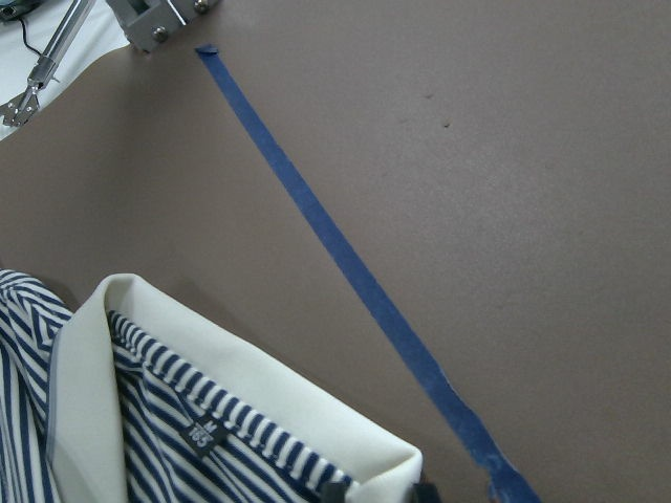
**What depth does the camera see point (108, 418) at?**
18.3cm.

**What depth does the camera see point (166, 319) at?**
19.4cm.

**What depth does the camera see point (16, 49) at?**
41.3cm.

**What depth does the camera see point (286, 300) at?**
21.4cm.

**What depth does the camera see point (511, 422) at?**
16.4cm.

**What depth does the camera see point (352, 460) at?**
15.7cm.

